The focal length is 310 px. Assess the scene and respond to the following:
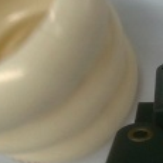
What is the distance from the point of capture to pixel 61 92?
12.8cm

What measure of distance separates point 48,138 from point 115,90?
0.041m

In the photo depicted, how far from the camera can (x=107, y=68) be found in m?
0.149

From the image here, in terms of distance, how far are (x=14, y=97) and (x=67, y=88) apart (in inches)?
0.76

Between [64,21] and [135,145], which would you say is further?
[64,21]

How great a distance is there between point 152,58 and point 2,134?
0.110 metres

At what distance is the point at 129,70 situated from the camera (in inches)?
7.14

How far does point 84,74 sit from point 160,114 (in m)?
0.063

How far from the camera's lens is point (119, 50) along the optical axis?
0.161 meters

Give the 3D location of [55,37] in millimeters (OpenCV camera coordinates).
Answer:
(-9, -16, 121)

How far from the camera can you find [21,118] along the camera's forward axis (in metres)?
0.129

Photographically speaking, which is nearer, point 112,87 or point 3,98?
point 3,98

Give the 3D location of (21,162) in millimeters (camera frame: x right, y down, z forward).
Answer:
(-35, 50, 211)

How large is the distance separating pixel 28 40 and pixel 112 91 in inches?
2.21

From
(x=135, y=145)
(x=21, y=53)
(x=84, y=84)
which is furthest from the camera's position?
(x=84, y=84)

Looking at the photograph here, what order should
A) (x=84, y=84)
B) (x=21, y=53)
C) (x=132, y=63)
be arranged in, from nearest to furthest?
(x=21, y=53) → (x=84, y=84) → (x=132, y=63)

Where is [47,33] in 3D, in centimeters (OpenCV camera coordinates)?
(-1.2, -1.8, 12.1)

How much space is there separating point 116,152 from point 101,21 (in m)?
0.080

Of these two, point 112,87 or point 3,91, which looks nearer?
point 3,91

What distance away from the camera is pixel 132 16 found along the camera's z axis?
22.8 centimetres

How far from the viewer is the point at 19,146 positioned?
0.503ft

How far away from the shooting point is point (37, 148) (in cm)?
15.8

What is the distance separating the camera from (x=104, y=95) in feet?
0.507
